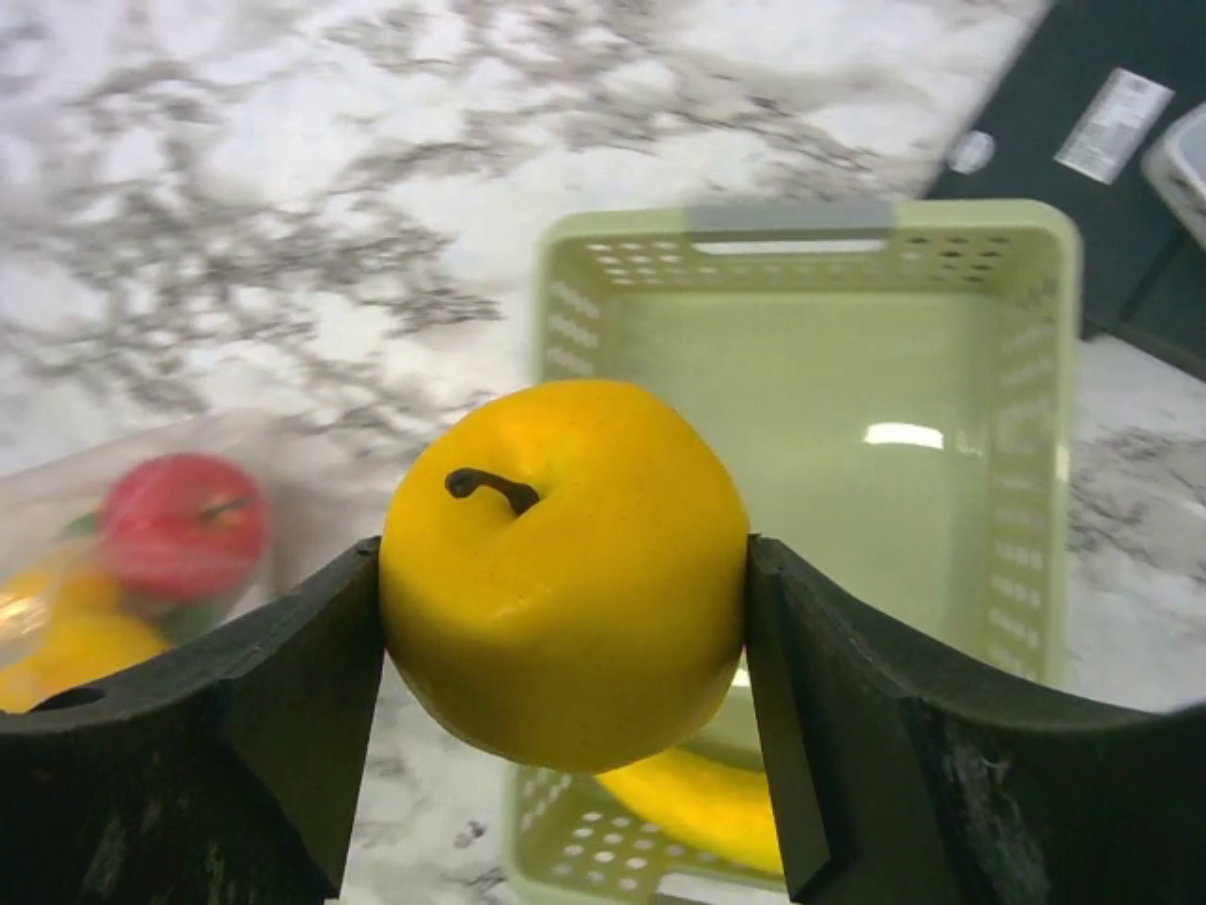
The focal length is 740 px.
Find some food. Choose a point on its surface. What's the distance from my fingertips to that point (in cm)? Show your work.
Where the fingertips would meet: at (579, 555), depth ≈ 14.9 cm
Food: at (562, 545), depth ≈ 11.9 cm
Forward = object depth − fingertip depth = 11.9 − 14.9 = -3.0 cm
Right of the fingertips ≈ -0.2 cm
Down from the fingertips ≈ -0.5 cm
Straight-line distance = √(forward² + right² + down²) = √((-3.0)² + (-0.2)² + (-0.5)²) = 3.0 cm
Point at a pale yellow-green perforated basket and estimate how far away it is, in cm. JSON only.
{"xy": [869, 357], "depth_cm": 36.0}
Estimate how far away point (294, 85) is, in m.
0.458
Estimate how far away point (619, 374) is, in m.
0.394
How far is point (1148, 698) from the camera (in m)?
0.327
